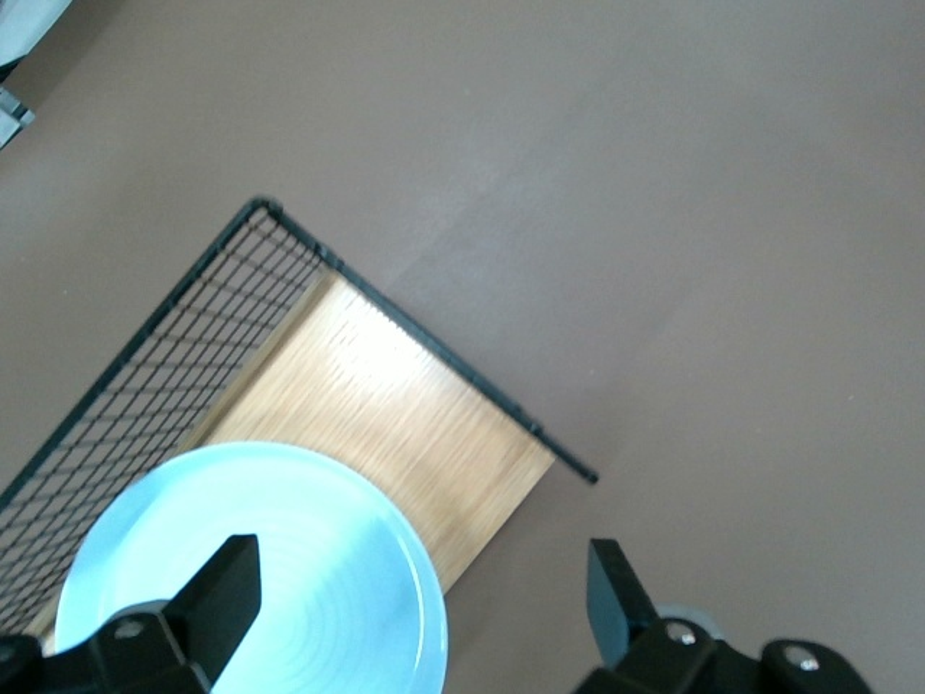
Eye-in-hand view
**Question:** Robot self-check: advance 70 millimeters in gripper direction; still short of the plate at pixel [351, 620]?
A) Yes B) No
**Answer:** A

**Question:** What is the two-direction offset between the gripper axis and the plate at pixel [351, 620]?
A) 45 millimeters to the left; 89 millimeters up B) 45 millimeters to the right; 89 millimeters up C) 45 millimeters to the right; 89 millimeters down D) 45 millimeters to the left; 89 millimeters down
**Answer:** D

